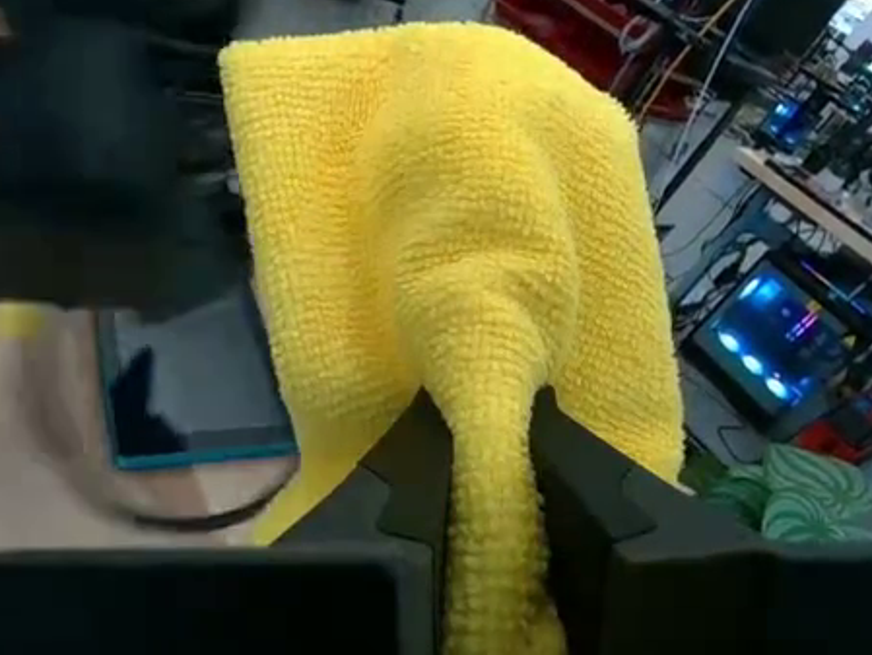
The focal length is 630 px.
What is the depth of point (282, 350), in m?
0.104
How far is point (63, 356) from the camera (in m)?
0.370
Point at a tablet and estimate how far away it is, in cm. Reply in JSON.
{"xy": [195, 393], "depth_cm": 39.3}
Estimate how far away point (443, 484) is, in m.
0.068
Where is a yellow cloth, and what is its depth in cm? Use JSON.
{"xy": [484, 465], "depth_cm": 8.1}
